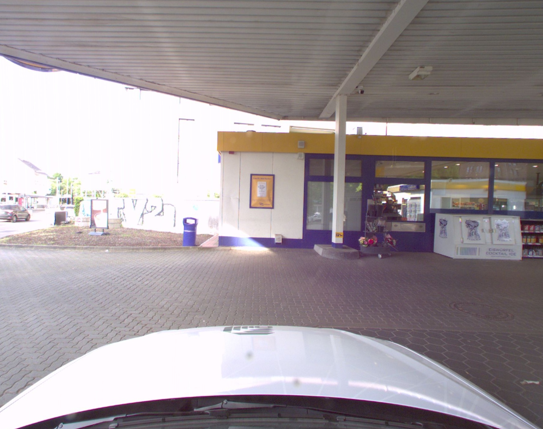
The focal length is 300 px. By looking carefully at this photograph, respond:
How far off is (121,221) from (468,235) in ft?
57.1

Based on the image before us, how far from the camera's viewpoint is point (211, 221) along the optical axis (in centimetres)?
1408

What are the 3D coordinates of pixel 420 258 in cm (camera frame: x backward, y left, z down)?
(-861, -399, 117)

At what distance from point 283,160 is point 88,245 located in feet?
23.1

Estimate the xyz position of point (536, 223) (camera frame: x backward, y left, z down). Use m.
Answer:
(-9.87, -7.90, 0.25)

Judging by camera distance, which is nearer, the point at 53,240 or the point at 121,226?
the point at 53,240

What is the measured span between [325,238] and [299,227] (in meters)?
0.88

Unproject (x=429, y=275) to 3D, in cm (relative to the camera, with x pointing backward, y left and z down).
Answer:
(-683, -335, 128)

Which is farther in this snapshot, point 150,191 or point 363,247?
point 150,191

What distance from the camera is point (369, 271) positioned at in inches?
272

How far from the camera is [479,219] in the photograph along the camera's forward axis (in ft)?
29.0

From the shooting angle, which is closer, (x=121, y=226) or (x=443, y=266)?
(x=443, y=266)

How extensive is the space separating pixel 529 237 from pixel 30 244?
1593 cm

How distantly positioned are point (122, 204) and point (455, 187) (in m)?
18.0

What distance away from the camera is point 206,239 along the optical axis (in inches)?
475

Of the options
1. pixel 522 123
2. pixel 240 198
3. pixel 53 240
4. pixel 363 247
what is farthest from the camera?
pixel 522 123

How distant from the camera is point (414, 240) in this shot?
382 inches

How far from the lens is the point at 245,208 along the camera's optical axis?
9.33m

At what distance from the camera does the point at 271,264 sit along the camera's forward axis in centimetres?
728

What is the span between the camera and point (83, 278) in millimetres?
6005

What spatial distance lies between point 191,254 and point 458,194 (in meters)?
12.7

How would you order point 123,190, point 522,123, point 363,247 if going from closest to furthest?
point 363,247, point 522,123, point 123,190

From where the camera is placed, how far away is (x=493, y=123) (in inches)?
447
